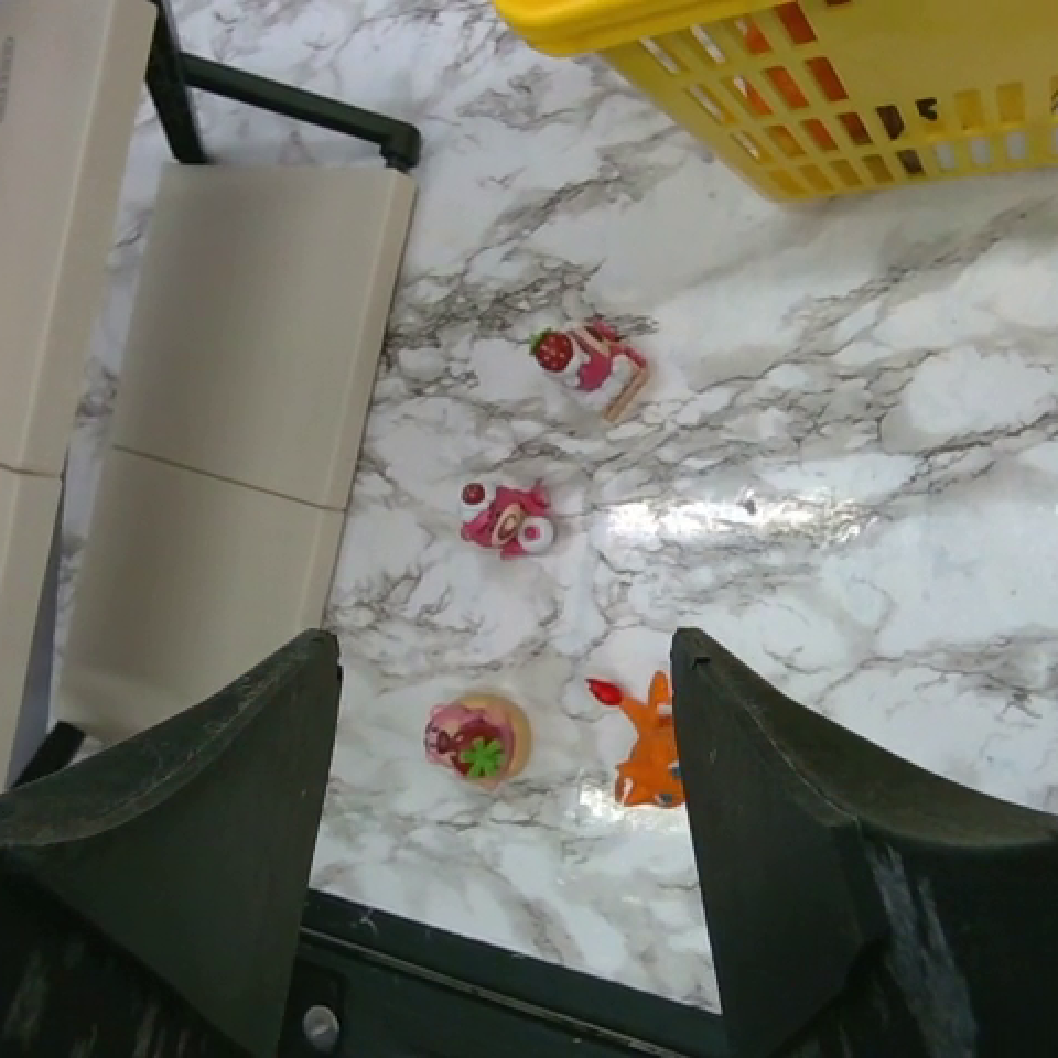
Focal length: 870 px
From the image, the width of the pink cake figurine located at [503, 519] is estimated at 5.2 cm.
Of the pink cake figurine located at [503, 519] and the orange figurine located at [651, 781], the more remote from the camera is the pink cake figurine.
